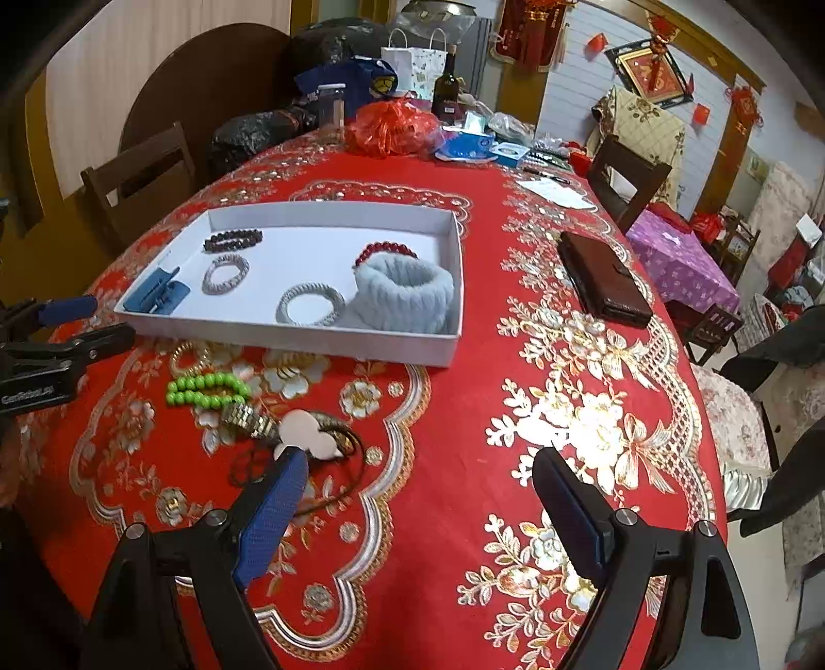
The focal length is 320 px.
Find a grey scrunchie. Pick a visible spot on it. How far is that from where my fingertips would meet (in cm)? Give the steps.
Where the fingertips would meet: at (417, 453), depth ≈ 12.9 cm
Grey scrunchie: at (405, 299), depth ≈ 21.2 cm
Ahead = object depth − fingertip depth = 21.2 − 12.9 = 8.3 cm
Right of the fingertips ≈ -0.7 cm
Down from the fingertips ≈ -8.1 cm
Straight-line distance = √(ahead² + right² + down²) = √(8.3² + (-0.7)² + (-8.1)²) = 11.6 cm
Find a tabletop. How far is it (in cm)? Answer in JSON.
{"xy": [464, 464], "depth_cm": 19.2}
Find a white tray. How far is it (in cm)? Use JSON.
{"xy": [289, 338], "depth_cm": 21.9}
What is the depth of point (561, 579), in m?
0.144
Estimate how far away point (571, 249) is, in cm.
36.1
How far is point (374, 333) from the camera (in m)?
0.208
